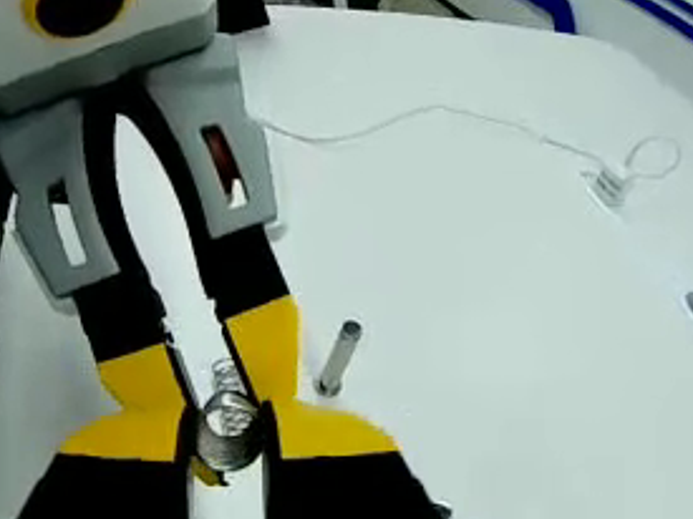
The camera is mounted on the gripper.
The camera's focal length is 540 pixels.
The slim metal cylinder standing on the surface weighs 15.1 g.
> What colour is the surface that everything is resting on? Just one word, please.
White
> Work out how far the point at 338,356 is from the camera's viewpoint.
29.2 centimetres.
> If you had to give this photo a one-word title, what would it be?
Gripper
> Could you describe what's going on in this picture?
A gripper with grey, black and yellow fingers reaches down over a white surface, with a round metallic piece and a coil of wire between its fingertips. A slim metal cylinder stands close by on the right. Farther back, a thin pale cord leads to a small white object with a loop.
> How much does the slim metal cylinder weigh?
The slim metal cylinder weighs 15.1 g.
